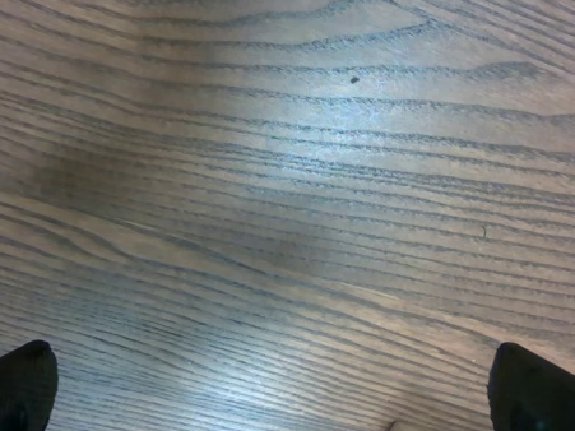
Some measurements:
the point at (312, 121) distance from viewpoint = 17.7 centimeters
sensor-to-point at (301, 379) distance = 20.3 centimeters
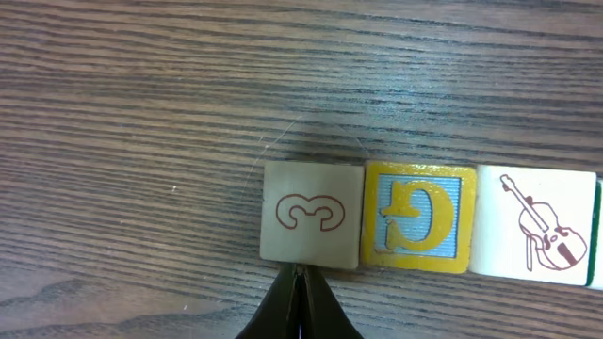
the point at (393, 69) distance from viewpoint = 11.4 centimeters
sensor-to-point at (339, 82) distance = 11.7 centimeters
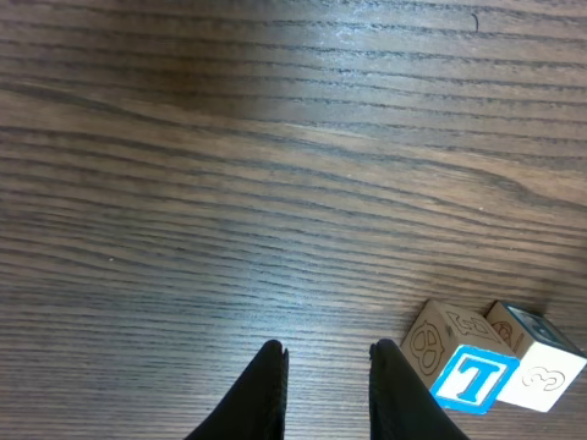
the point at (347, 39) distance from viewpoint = 12.7 centimeters
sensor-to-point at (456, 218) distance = 15.4 centimeters
